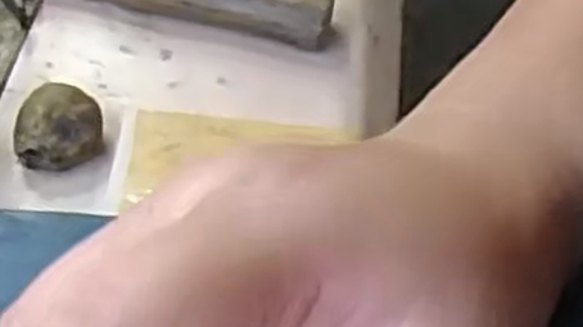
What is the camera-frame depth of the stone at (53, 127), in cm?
49.6
